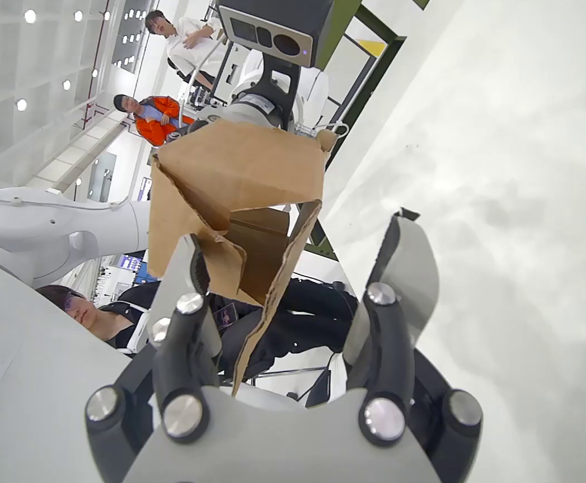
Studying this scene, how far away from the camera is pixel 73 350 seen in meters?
0.260

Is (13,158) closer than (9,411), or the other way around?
(9,411)

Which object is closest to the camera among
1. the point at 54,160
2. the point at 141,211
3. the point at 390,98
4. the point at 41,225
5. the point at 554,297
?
the point at 554,297

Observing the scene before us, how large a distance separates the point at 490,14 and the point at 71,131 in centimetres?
732.1

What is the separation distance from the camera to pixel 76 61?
4884 mm

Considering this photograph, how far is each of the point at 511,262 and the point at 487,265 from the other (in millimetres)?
25

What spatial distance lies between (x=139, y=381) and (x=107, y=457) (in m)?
0.019

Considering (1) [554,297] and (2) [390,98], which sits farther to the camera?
(2) [390,98]

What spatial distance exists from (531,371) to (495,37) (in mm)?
435

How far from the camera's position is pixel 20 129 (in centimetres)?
423.1

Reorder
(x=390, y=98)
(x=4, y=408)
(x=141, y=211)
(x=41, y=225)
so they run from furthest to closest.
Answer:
(x=390, y=98), (x=141, y=211), (x=41, y=225), (x=4, y=408)

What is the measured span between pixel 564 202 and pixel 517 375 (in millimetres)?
178

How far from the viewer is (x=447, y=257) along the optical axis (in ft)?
1.160

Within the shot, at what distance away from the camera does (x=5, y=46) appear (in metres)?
3.336

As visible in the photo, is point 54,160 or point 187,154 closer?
point 187,154

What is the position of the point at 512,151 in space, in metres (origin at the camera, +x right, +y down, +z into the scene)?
(0.260, -0.107, 0.307)

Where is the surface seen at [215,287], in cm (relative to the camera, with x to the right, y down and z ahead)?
(-4.5, 2.6, 14.7)

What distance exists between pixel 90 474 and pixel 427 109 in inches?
24.87

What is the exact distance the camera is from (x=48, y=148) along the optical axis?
16.312ft

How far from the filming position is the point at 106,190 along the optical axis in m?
5.510

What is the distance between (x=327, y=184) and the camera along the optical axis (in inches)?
26.79

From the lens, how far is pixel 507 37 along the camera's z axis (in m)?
0.337

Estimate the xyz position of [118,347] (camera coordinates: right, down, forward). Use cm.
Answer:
(-70.2, 42.5, 103.5)
